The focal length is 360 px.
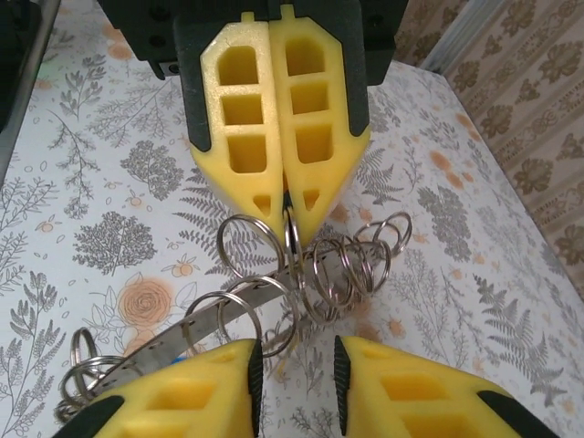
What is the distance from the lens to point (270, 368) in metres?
0.292

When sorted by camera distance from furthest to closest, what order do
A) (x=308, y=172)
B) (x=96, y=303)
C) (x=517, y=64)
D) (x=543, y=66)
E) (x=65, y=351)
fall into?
1. (x=517, y=64)
2. (x=543, y=66)
3. (x=96, y=303)
4. (x=65, y=351)
5. (x=308, y=172)

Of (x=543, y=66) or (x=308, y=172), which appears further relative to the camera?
(x=543, y=66)

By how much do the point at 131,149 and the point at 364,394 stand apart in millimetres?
359

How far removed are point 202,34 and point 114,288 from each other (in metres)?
0.242

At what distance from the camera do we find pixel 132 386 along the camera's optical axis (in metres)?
0.068

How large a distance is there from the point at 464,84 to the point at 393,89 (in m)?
0.241

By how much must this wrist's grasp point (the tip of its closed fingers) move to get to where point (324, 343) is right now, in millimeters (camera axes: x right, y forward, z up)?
(26, 229, -77)

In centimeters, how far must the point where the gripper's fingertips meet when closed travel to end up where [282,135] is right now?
5.9

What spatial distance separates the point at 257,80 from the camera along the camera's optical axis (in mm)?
102

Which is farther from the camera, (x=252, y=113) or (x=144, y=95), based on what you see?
(x=144, y=95)

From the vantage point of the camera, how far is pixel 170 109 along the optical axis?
1.339 ft

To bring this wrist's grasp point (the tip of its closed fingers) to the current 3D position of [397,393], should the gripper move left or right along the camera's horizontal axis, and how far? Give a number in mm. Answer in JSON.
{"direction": "right", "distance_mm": 20}

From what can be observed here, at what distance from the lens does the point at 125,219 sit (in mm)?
315

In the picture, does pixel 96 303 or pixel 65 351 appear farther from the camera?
pixel 96 303

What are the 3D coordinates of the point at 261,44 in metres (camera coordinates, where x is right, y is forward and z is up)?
(-0.009, 0.096, 0.047)

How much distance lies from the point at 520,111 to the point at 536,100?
30 millimetres

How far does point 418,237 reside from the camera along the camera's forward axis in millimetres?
452

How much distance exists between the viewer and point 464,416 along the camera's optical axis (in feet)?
0.188

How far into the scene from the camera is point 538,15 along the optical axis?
64.3 centimetres

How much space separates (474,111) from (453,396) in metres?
0.818

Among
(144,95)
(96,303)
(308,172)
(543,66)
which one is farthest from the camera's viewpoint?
(543,66)

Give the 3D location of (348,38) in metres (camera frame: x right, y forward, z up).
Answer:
(0.015, 0.097, 0.049)

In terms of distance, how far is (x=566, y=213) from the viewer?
0.578 m

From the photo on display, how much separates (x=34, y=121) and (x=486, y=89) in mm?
774

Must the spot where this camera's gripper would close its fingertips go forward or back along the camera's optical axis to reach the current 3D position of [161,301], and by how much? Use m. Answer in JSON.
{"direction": "forward", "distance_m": 0.194}

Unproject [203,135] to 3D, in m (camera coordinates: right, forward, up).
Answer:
(-0.025, 0.098, 0.023)
